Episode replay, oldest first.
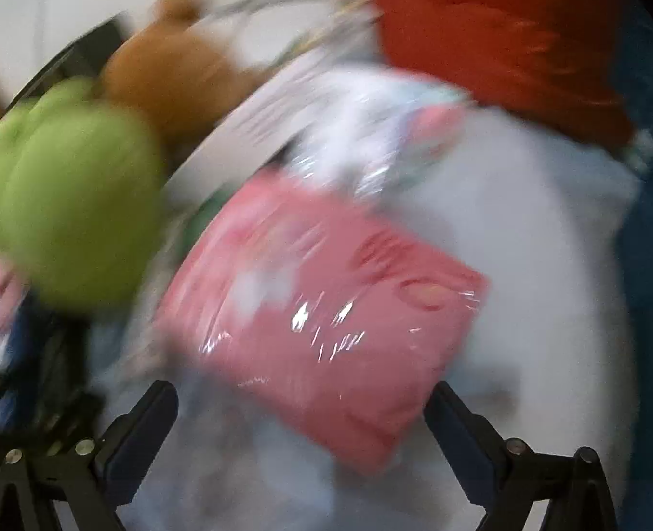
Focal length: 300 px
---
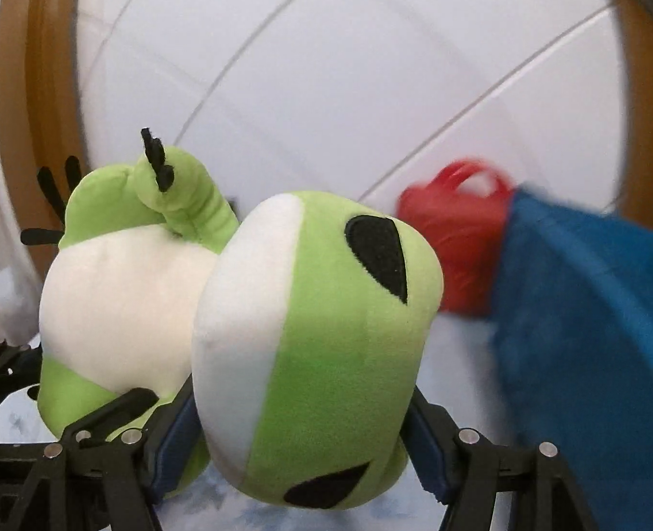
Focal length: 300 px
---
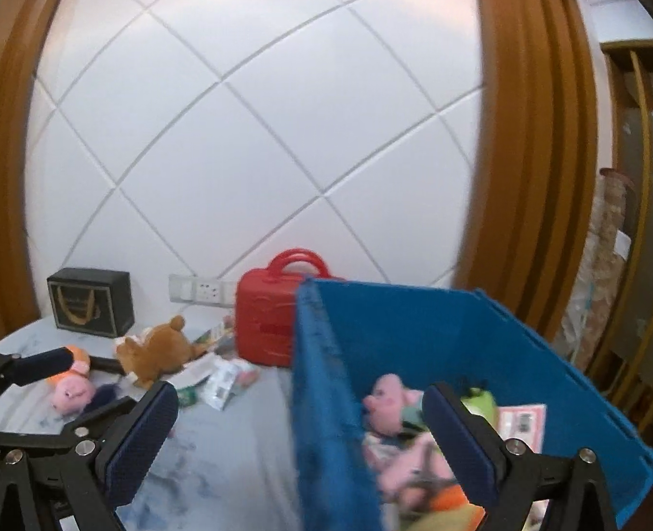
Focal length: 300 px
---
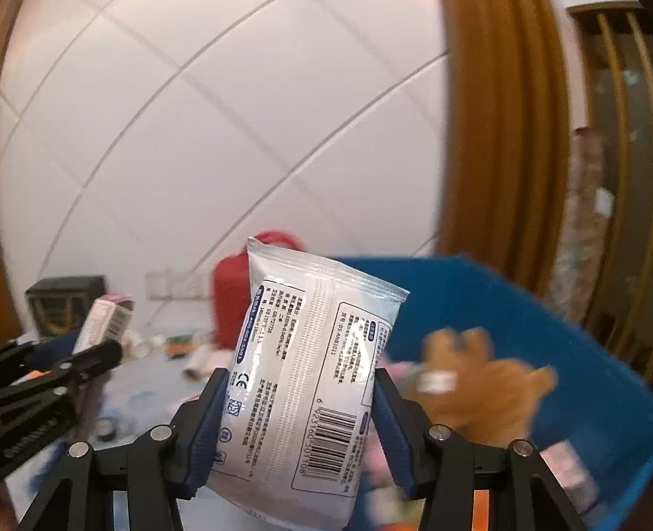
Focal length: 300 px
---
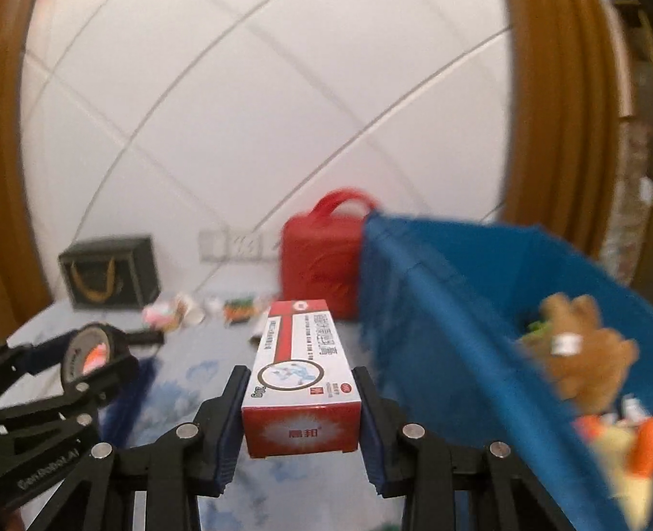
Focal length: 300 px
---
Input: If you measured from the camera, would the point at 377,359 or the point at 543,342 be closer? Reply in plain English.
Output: the point at 543,342
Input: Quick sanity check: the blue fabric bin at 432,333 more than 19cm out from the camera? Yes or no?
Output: Yes.
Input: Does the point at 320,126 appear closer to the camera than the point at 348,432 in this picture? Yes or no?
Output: No.
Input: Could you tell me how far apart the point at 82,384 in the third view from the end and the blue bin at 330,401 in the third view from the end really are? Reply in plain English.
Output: My estimate is 53.9cm.
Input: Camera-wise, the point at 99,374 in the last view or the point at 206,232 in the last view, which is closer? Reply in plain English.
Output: That's the point at 99,374 in the last view.
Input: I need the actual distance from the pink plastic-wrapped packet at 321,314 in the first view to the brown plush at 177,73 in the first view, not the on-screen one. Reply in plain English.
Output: Around 18.4cm.
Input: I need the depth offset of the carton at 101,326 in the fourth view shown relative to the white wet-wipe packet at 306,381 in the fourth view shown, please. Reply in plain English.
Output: Just about 3.6cm.
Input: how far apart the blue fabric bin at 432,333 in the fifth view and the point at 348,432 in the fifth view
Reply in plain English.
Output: Best guess: 17.6cm.
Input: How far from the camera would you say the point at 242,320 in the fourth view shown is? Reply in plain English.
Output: 64.1cm.
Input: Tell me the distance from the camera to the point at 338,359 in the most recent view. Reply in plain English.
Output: It's roughly 11.4cm from the lens.
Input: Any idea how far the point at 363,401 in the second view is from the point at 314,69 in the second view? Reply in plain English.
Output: Straight line: 60.6cm.
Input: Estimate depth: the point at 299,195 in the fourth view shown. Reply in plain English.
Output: Maybe 74.0cm.
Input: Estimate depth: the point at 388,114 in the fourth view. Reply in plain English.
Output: Roughly 71.3cm.
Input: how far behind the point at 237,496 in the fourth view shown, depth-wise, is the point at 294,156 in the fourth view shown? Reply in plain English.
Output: Estimated 62.3cm.
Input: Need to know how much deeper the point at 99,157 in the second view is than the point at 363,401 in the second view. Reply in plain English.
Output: 55.4cm more distance.
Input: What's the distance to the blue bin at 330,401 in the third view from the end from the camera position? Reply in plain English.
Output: 24.3cm from the camera.
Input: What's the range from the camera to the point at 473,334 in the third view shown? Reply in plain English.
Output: The point at 473,334 in the third view shown sits about 56.7cm away.
